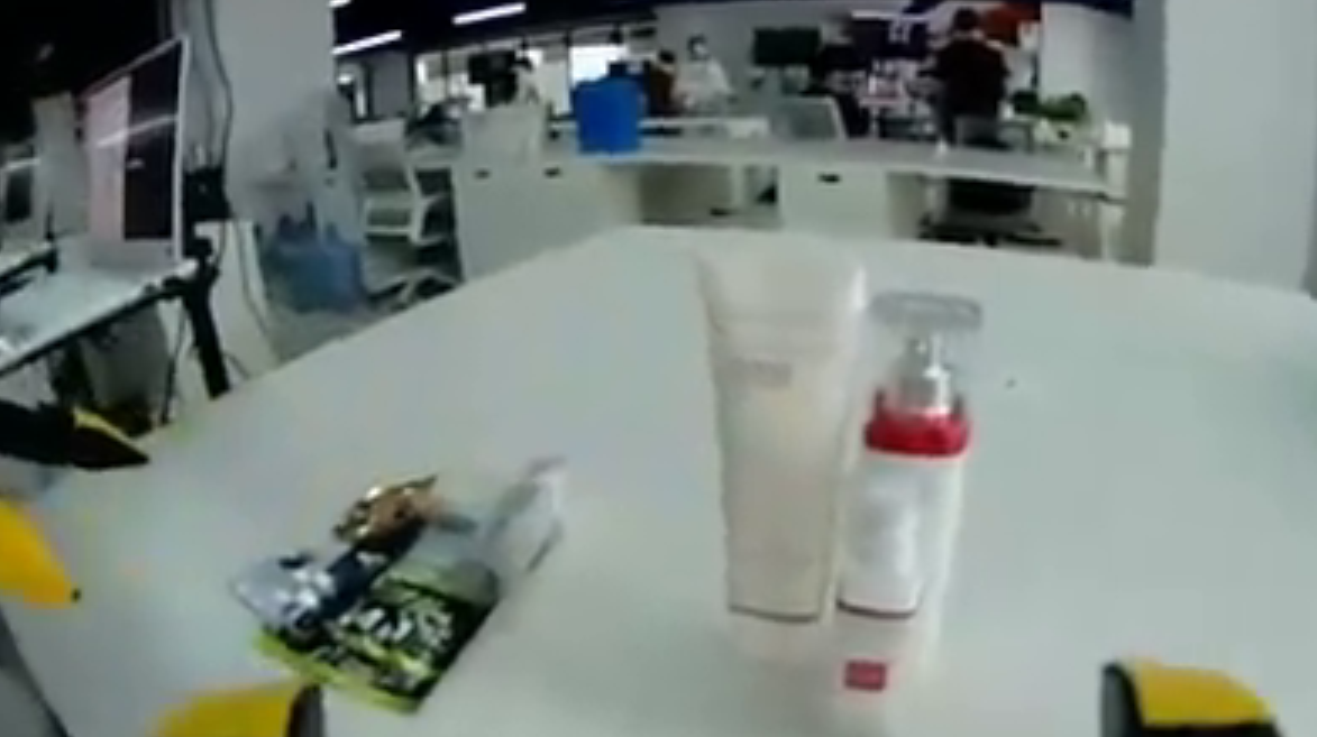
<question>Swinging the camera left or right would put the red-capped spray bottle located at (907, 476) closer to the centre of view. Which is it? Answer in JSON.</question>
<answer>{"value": "right"}</answer>
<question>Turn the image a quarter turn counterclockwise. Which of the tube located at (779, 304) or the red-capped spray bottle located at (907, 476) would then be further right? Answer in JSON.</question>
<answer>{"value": "the red-capped spray bottle"}</answer>
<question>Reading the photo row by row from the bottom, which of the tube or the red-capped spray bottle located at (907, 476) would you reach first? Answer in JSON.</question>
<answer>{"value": "the red-capped spray bottle"}</answer>
